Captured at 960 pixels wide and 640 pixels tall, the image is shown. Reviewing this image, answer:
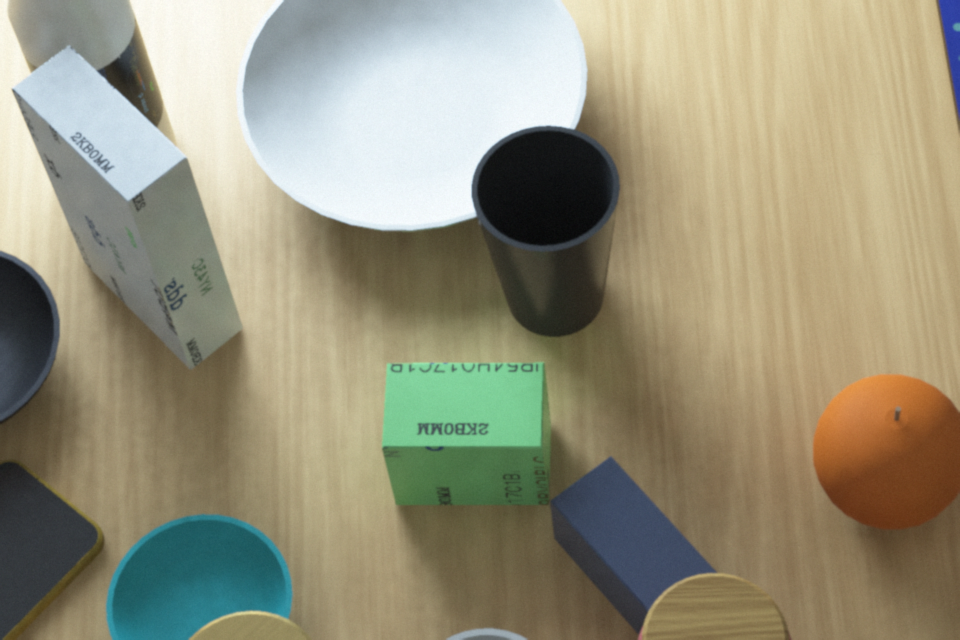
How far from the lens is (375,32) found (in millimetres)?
1345

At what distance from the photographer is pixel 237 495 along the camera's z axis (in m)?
1.221

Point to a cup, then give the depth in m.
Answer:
(548,208), 1.240 m

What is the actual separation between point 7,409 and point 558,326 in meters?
0.284

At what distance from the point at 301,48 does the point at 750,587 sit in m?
0.438

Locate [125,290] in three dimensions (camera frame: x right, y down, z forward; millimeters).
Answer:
(-183, -15, 1256)

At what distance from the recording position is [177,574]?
3.928 ft

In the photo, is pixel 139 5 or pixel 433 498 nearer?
pixel 433 498

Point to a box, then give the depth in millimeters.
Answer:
(467, 433), 1155 millimeters

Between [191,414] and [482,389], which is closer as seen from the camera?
[482,389]

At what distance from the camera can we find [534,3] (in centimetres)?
132.0

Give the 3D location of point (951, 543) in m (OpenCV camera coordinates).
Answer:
(0.228, 0.108, 1.179)

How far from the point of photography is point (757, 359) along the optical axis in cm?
123.7

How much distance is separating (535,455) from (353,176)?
0.225 meters

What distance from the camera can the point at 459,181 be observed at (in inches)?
51.10

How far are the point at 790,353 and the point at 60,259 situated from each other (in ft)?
1.278

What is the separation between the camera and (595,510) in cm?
115.2

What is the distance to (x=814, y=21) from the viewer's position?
133.7cm

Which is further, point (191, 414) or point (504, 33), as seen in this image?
point (504, 33)
